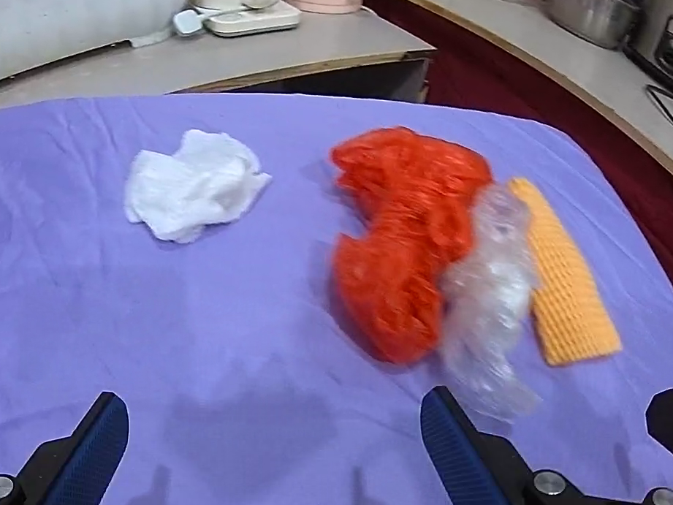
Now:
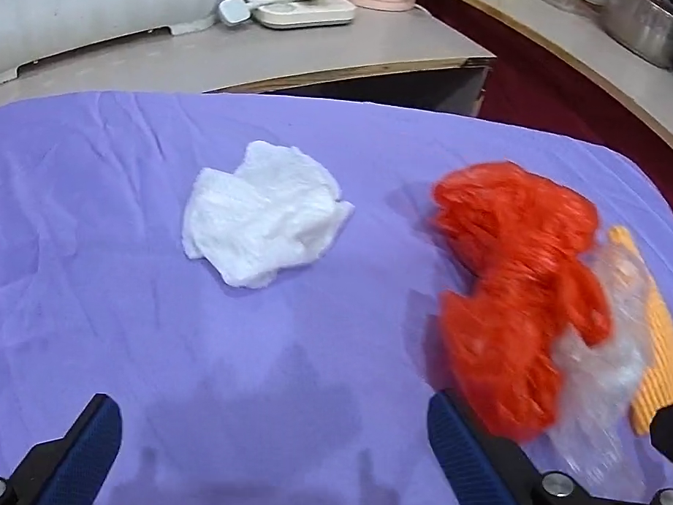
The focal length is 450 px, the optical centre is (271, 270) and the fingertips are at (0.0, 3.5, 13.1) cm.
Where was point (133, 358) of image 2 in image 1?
[85, 301]
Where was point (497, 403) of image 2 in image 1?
[376, 317]
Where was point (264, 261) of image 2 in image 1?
[186, 217]
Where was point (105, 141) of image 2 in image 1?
[68, 138]
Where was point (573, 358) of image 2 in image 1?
[458, 284]
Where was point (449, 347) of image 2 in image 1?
[337, 277]
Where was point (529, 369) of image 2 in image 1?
[407, 289]
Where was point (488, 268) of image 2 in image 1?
[376, 213]
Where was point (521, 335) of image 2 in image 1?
[395, 259]
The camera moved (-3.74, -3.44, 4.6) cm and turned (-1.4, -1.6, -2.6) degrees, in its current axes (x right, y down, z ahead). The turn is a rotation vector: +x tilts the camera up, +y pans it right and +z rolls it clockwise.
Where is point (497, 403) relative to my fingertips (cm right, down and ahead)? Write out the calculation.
Same point in image 1: (376, 317)
Lens distortion: too large to triangulate
Depth ≈ 16.2 cm
Right of the camera ≈ 9.3 cm
Down from the camera ≈ 5.4 cm
From the fingertips = (right, down, depth) − fingertips = (9.3, 5.4, 16.2) − (0.0, 3.5, 13.1) = (9.3, 1.9, 3.1) cm
Between the fingers? no
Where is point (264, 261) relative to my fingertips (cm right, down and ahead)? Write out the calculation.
Same point in image 1: (186, 217)
Lens distortion: small
With the camera's turn undone = (186, 217) rotated by (1.4, 1.6, 2.6) degrees = (201, 203)
Parallax in x = 201 − 264 = -63 px
Pixels from centre = 201 − 271 = -70 px
Depth = (focal length × move right − pixels from centre × move ahead) ÷ parallax = (450 × (-3.74) − (-70) × 4.6) ÷ (-63) = (-1683 − (-322)) ÷ (-63) = -1361 ÷ (-63) = 21.6 cm
Right of the camera = (x − centre x) × depth ÷ focal length = (264 − 271) × 21.6 ÷ 450 = -0.3 cm
Down from the camera = (y − centre y) × depth ÷ focal length = (261 − 270) × 21.6 ÷ 450 = -0.4 cm
From the fingertips = (right, down, depth) − fingertips = (-0.3, -0.4, 21.6) − (0.0, 3.5, 13.1) = (-0.3, -3.9, 8.5) cm
Between the fingers? no
